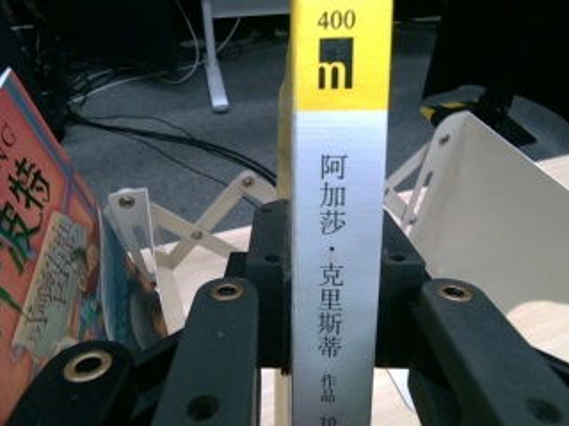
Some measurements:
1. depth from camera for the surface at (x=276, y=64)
197.5cm
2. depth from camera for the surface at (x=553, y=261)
23.9cm
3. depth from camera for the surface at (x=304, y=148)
6.4cm
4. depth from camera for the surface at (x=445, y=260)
34.2cm
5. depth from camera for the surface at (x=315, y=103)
6.2cm
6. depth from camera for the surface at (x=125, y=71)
187.9cm
